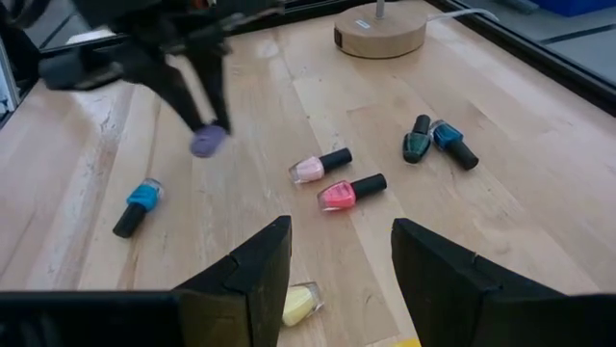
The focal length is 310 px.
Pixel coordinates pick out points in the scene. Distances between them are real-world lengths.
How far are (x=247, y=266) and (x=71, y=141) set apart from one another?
447 mm

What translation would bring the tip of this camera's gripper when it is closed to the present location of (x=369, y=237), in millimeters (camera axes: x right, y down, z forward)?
(38, 33, 147)

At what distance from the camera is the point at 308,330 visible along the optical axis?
0.21 metres

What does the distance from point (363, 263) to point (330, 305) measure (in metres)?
0.04

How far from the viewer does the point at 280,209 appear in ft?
0.94

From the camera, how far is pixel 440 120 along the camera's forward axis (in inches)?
12.84

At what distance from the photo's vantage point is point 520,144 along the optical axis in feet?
1.01

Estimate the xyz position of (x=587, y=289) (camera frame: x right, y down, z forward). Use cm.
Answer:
(18.9, 7.8, 21.0)

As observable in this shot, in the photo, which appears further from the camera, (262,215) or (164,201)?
(164,201)

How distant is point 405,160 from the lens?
31.0 centimetres

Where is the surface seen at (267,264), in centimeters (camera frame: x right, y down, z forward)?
(-1.0, 2.0, 7.0)

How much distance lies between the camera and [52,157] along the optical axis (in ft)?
1.24

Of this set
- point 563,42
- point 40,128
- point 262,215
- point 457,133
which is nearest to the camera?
point 262,215

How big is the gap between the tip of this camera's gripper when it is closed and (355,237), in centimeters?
15.5

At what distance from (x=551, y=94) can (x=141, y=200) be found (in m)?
0.46

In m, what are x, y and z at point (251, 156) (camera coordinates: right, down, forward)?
(-0.064, -0.020, 0.340)

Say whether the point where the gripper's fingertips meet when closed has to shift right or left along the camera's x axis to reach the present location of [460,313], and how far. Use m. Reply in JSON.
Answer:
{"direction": "right", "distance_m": 0.021}

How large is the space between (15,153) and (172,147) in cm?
21.4

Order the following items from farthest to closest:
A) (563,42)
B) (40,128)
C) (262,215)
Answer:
(563,42) > (40,128) > (262,215)

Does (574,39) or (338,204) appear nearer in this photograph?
(338,204)

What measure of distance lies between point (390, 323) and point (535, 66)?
38.3cm

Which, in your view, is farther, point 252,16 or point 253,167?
point 253,167

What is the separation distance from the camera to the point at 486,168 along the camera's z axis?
0.29m

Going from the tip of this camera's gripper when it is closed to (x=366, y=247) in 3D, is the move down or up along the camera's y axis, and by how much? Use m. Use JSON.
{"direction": "down", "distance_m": 0.040}

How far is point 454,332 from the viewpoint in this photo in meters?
0.07

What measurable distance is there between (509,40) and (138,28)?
461 millimetres

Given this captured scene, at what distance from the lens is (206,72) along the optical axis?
232mm
